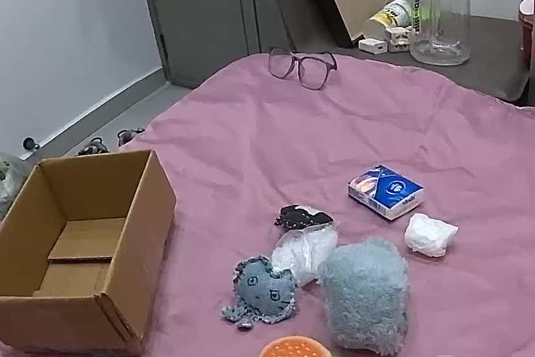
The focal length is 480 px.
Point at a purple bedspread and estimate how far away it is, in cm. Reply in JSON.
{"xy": [517, 218], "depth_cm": 47.4}
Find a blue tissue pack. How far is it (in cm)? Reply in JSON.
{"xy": [386, 192], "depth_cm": 50.8}
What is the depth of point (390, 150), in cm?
59.6
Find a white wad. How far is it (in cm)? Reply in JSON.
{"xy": [430, 234], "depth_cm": 43.9}
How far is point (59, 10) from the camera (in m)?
1.368
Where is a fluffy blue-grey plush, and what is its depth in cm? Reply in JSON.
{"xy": [366, 295], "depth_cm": 35.0}
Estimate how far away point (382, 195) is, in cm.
50.6
